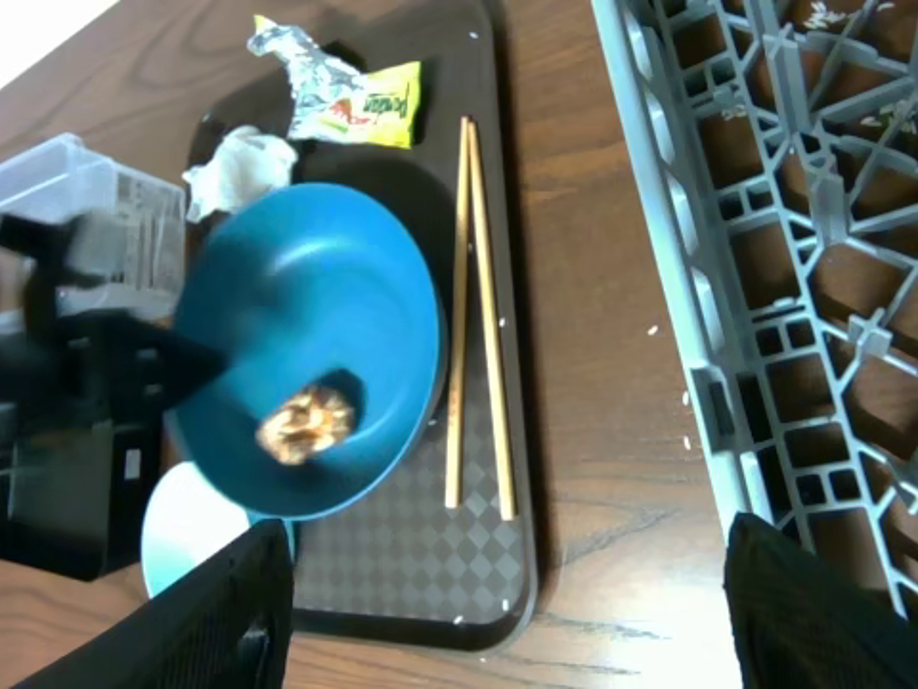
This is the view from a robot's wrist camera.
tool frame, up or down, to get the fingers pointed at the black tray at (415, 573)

down

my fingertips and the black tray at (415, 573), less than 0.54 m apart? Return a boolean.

true

